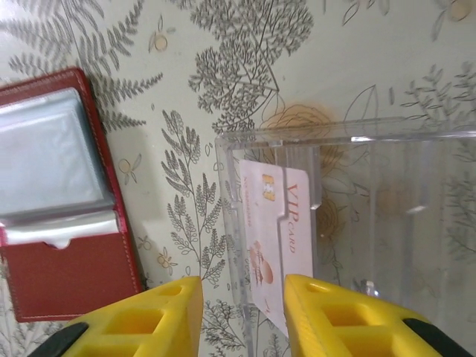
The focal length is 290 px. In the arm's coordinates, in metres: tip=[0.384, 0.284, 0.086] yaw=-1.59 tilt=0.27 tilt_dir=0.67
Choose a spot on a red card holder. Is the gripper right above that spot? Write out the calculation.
Red card holder: at (56, 284)
Where the gripper would land: (264, 212)
Gap right in the picture ≈ -0.143 m
Gap up in the picture ≈ -0.058 m
Picture right, in the arm's axes = (cos(yaw), sin(yaw)) = (cos(-1.59), sin(-1.59)) = (-0.019, -1.000)
Picture up, in the arm's axes = (-sin(yaw), cos(yaw)) = (1.000, -0.019)
Move = gap right × picture right + gap up × picture up = -0.143 × (-0.019, -1.000) + (-0.058) × (1.000, -0.019) = (-0.055, 0.144) m
Goal = tip + move = (0.384, 0.284) + (-0.055, 0.144) = (0.329, 0.428) m
Distance to move = √((-0.055)² + 0.144²) = 0.154 m
Lined up (within 0.02 m)? 0.154 ≥ 0.02, so no
